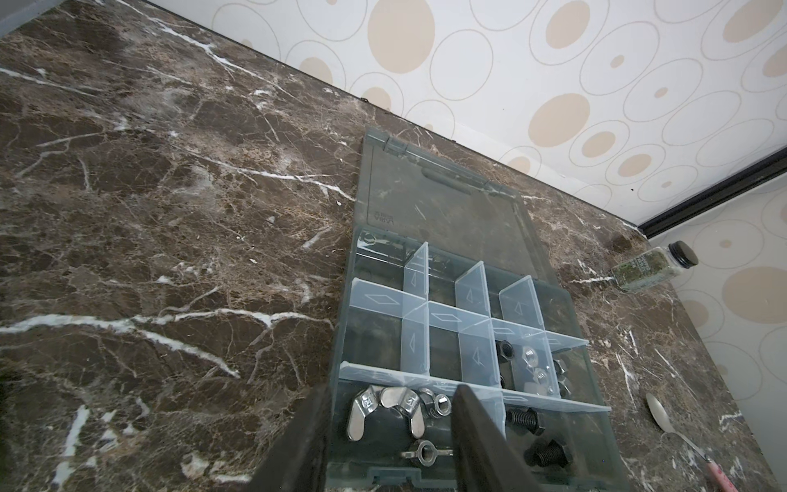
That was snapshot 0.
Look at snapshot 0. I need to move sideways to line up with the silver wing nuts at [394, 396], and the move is 0.5 cm to the right.
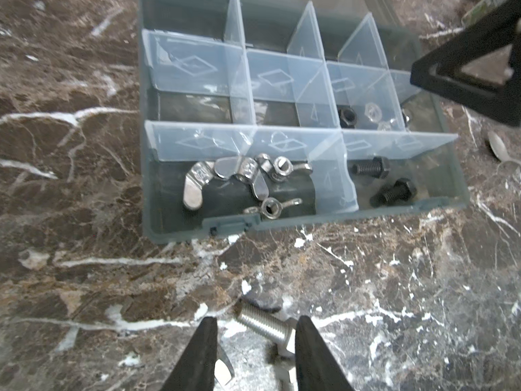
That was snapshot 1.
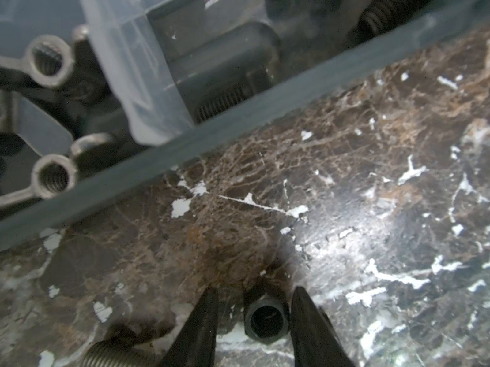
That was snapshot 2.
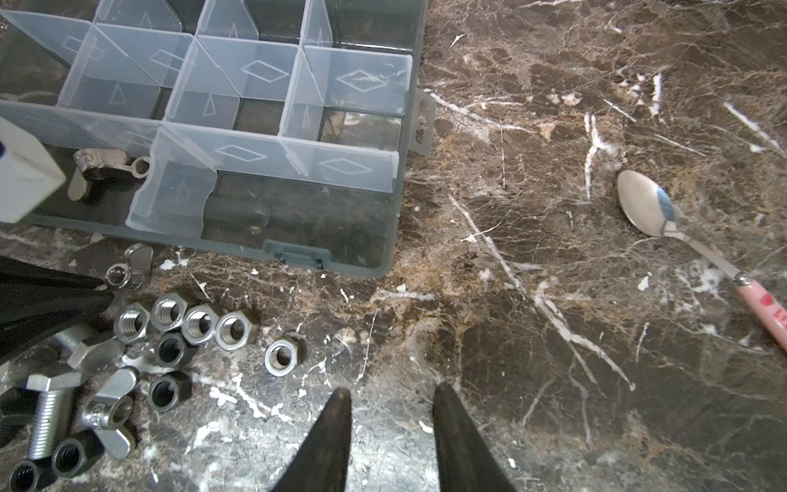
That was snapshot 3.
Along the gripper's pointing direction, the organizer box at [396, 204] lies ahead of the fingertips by 9.5 cm.
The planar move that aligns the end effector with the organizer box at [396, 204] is 0.4 cm to the right and 3.3 cm up.
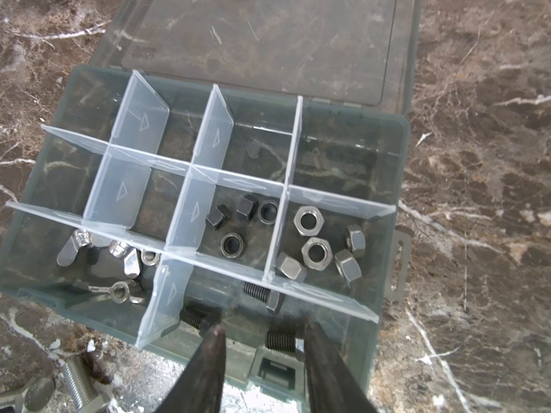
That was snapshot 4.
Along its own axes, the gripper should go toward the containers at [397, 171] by 9.4 cm to the right and 3.3 cm up.
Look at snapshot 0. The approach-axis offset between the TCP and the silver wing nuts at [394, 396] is 10.1 cm.
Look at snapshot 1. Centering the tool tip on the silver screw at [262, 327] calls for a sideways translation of 0.6 cm to the right.
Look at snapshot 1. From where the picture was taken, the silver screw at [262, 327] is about 17.6 cm away.
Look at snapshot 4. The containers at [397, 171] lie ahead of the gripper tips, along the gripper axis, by 9.3 cm.
